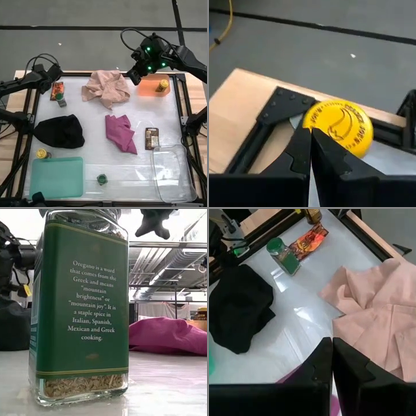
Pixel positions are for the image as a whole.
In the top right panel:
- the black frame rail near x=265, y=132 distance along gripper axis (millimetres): 121
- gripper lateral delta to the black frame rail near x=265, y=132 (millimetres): left by 50
